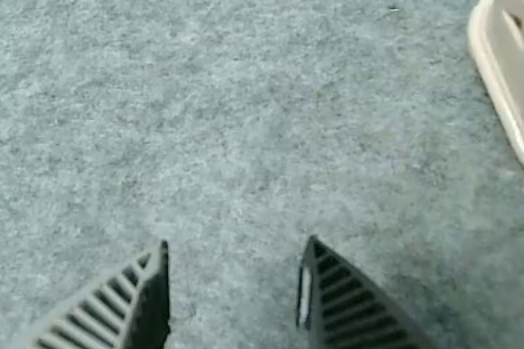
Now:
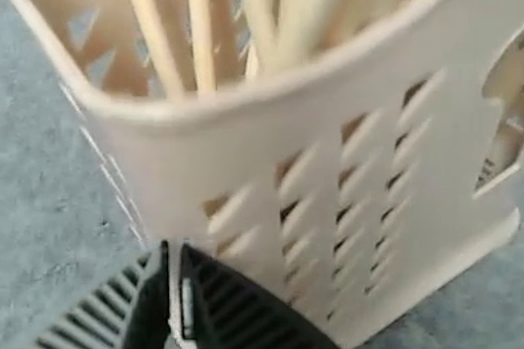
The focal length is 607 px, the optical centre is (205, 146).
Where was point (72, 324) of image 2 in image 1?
on the gripper
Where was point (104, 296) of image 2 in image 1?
on the gripper
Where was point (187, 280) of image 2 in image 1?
on the gripper
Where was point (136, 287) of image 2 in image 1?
on the gripper
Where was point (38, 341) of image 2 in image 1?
on the gripper
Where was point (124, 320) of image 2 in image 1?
on the gripper
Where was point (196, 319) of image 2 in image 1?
on the gripper
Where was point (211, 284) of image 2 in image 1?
on the gripper
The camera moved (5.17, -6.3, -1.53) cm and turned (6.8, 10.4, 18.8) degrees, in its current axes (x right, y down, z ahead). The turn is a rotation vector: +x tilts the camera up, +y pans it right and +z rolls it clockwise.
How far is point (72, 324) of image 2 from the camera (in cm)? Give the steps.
Same point in image 1: it moves with the camera, so can't triangulate
Estimated depth ≈ 10.2 cm
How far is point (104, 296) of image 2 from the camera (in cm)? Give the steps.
Same point in image 1: it moves with the camera, so can't triangulate
Estimated depth ≈ 11.0 cm
